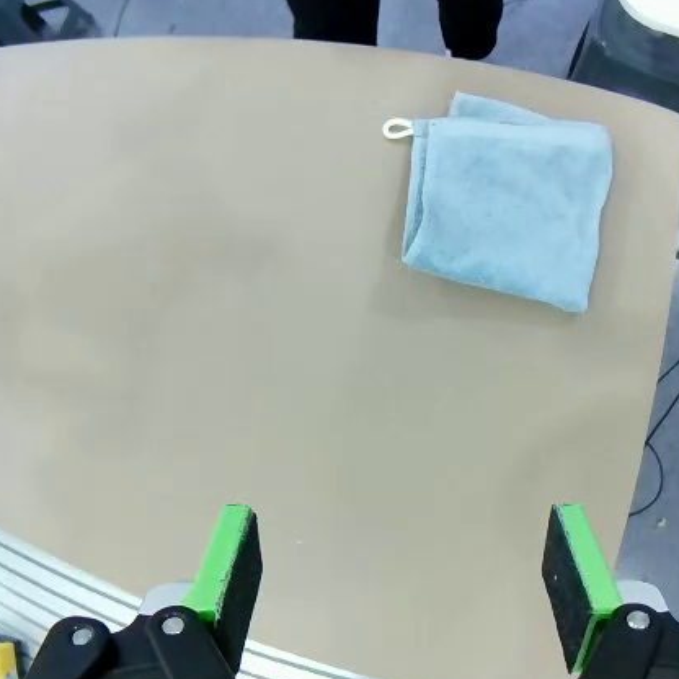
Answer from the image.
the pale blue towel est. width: 17.3 cm
